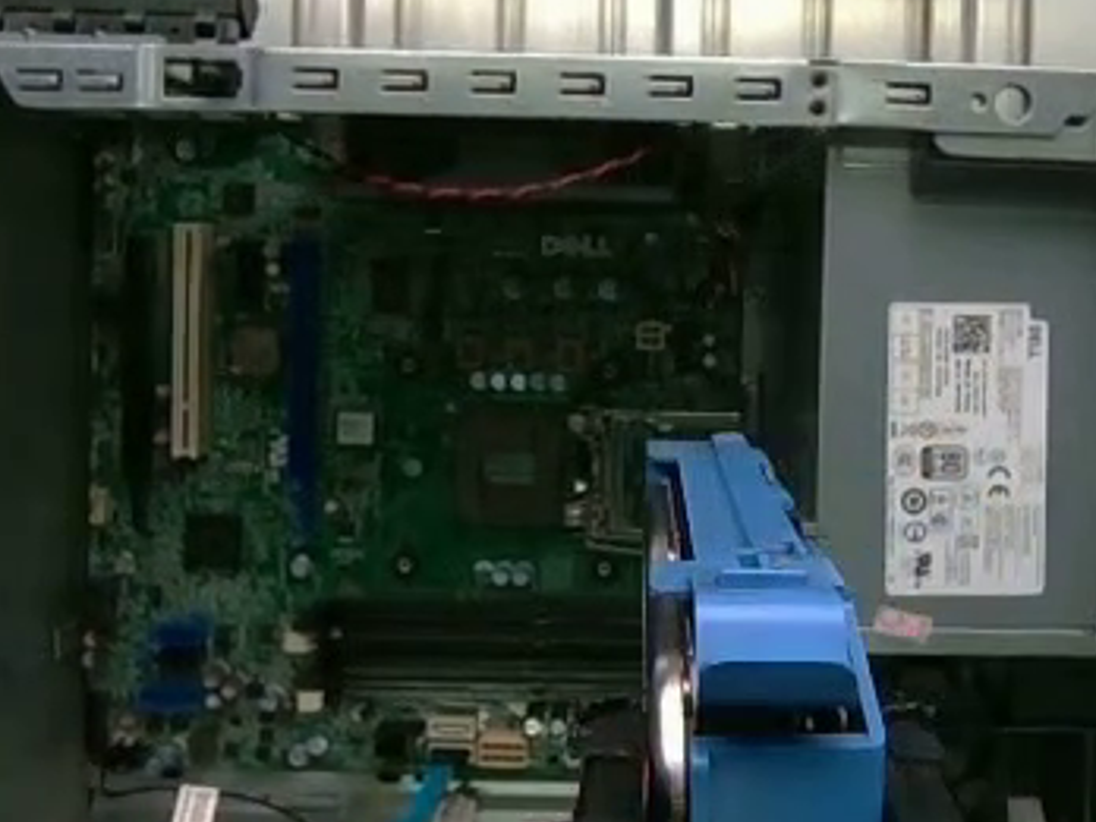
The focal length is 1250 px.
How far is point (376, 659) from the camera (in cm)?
46.6
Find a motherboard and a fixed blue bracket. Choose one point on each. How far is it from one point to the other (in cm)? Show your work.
Motherboard: at (385, 392), depth ≈ 46.7 cm
Fixed blue bracket: at (788, 725), depth ≈ 13.7 cm
Gap across the image ≈ 11.9 cm
Depth gap = 46.7 − 13.7 = 33.0 cm
Total distance = √(gap across the image² + depth gap²) = √(11.9² + 33.0²) = 35.1 cm
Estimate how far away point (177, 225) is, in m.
0.46
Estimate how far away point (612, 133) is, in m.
0.33
